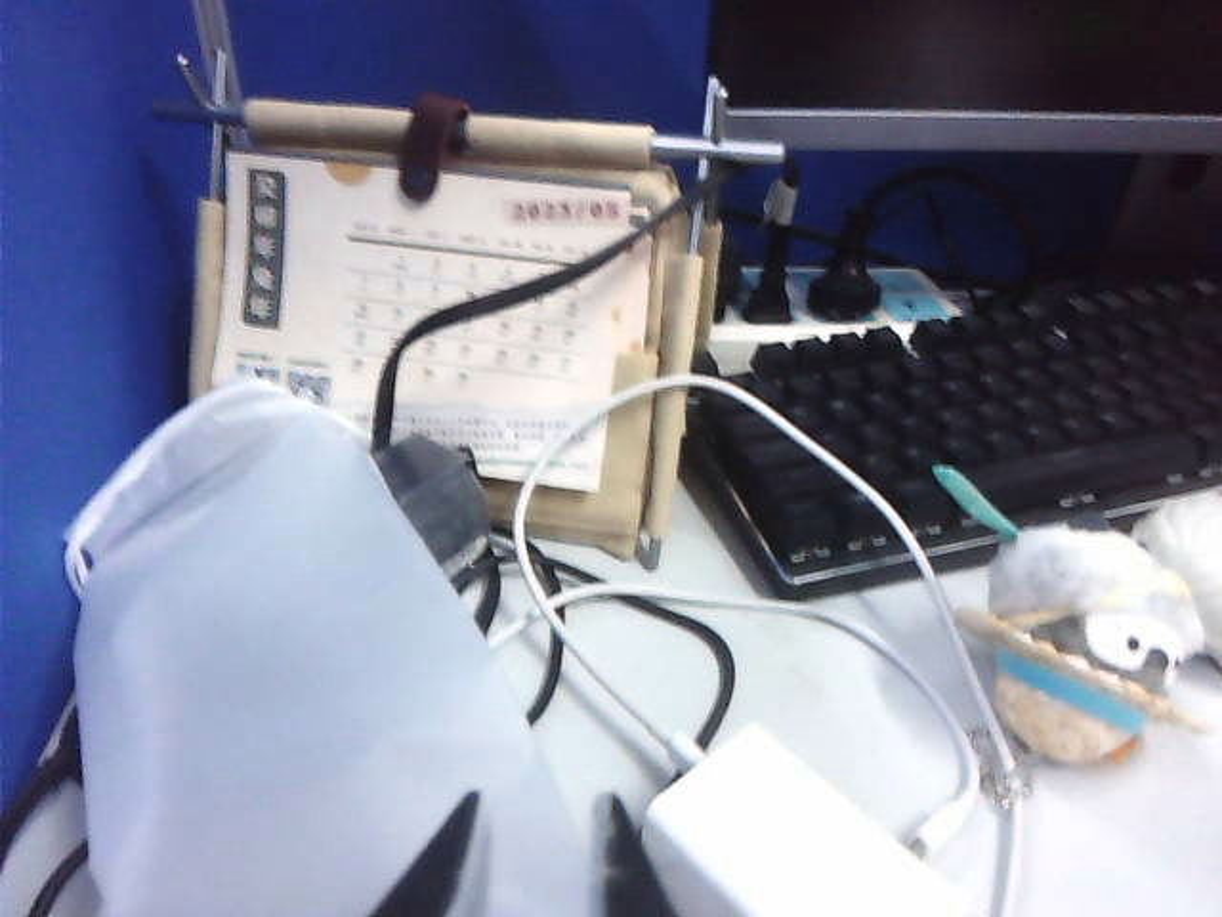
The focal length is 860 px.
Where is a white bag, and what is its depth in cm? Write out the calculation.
Location: (294, 696)
Edges: (77, 675), (483, 644)
Size in the image = sqrt((483 - 77)**2 + (675 - 644)**2) = 407 px
Physical size ~ 10.7 cm
Distance = focal length * physical size / size in the image = 860 * 10.7 / 407 = 22.6 cm
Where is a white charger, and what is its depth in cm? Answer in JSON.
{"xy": [753, 835], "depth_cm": 20.9}
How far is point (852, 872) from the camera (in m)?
0.202
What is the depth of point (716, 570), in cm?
33.8
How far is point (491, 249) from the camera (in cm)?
32.1
